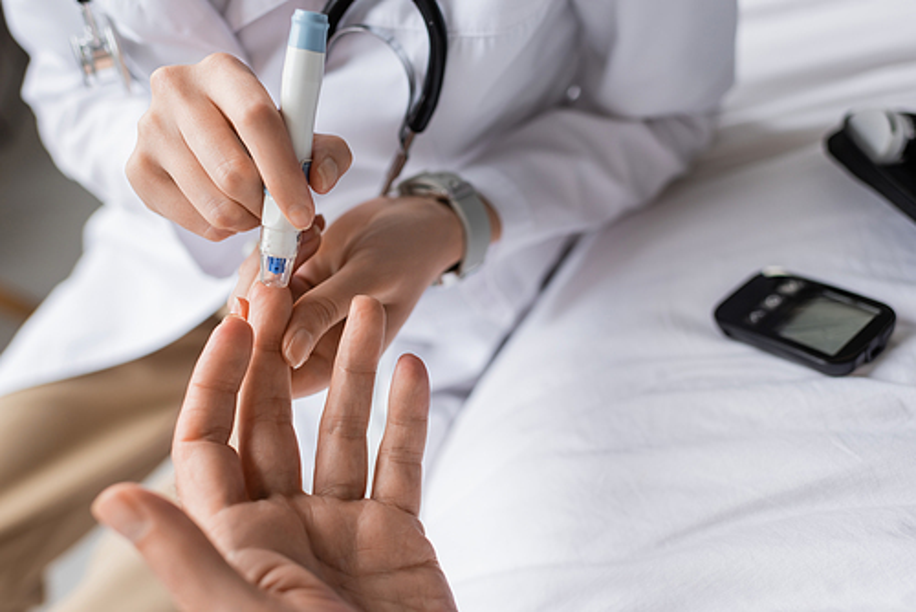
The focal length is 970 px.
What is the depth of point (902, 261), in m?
0.45
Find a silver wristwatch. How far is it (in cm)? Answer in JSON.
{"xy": [460, 207], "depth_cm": 45.6}
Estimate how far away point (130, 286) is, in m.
0.56
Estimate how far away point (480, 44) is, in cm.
45.1
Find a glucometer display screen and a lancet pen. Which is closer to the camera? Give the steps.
Glucometer display screen: pixel (825, 323), depth ~ 42.5 cm
Lancet pen: pixel (301, 138), depth ~ 33.4 cm
Depths: 33.4 < 42.5
Closer to the camera: lancet pen
